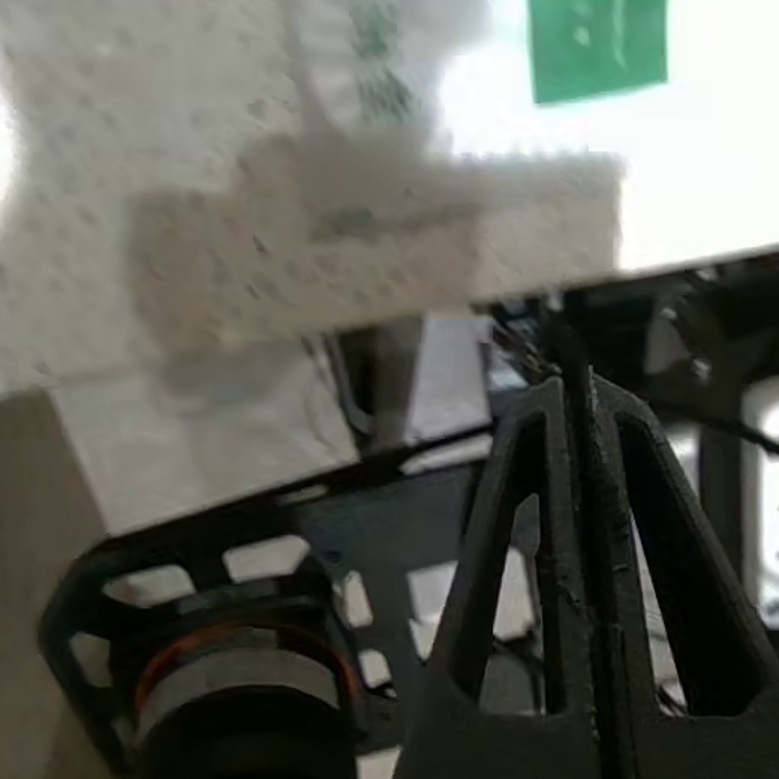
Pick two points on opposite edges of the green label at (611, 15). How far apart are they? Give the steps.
Actual size ≈ 2.7 cm
Opposite edges: (529, 20), (665, 12)
Apparent size = √((665 - 529)² + (20 - 12)²) = 136 px
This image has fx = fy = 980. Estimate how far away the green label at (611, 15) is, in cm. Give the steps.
Depth = focal length × actual size / apparent size = 980 × 2.7 / 136 = 19.5 cm
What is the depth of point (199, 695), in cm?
34.6
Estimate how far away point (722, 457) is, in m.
0.40
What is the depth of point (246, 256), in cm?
19.7
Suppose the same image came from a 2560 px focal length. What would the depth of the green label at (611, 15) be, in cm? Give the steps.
Depth = focal length × actual size / apparent size = 2560 × 2.7 / 136 = 50.8 cm
